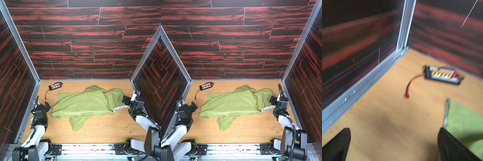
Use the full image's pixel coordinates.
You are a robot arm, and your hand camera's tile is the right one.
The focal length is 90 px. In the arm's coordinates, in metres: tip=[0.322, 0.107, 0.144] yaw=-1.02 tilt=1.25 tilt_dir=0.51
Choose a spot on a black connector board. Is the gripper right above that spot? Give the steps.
Black connector board: at (441, 74)
Spot straight below the gripper: (383, 156)
Error right in the picture ≈ 0.210 m
Error up in the picture ≈ 0.241 m
Picture right, in the arm's axes = (cos(yaw), sin(yaw)) = (cos(-1.02), sin(-1.02)) = (0.523, -0.852)
Picture up, in the arm's axes = (-sin(yaw), cos(yaw)) = (0.852, 0.523)
Move = error right × picture right + error up × picture up = 0.210 × (0.523, -0.852) + 0.241 × (0.852, 0.523) = (0.315, -0.053) m
Goal = tip + move = (0.322, 0.107) + (0.315, -0.053) = (0.637, 0.054) m
Distance to move = √(0.315² + (-0.053)²) = 0.319 m
Lined up (within 0.02 m)? 0.319 ≥ 0.02, so no
